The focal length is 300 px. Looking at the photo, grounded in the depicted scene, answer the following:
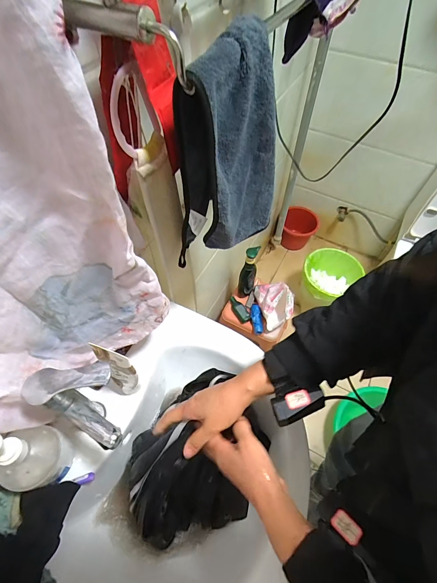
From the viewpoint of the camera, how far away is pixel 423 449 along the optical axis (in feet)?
0.751

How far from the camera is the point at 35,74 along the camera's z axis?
20.3 centimetres

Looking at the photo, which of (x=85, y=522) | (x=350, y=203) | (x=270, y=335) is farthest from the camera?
(x=350, y=203)

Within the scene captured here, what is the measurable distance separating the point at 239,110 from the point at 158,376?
483 mm

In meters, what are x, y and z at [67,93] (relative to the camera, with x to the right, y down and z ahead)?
(-0.106, -0.138, 0.212)

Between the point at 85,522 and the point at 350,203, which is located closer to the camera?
the point at 85,522

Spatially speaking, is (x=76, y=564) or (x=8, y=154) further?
(x=76, y=564)

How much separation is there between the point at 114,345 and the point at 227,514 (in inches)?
13.30

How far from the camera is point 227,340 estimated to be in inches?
24.15

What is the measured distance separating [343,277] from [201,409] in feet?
3.755

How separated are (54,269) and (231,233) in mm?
241

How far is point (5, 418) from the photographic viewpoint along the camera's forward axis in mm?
371

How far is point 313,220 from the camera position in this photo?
1.679m

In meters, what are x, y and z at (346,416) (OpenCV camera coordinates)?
(0.514, 0.504, 1.219)

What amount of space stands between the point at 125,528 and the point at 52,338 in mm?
372

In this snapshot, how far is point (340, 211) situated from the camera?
4.980 ft

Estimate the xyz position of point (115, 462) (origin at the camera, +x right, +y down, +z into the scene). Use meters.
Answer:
(-0.194, 0.320, 0.568)

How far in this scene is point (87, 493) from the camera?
532 mm

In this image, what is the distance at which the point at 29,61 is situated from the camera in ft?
0.644

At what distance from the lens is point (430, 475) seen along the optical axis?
216 mm

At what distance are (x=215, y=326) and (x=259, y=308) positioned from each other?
587 mm

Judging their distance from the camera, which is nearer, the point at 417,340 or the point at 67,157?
the point at 67,157

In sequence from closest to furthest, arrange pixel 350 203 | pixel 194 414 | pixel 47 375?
pixel 47 375, pixel 194 414, pixel 350 203
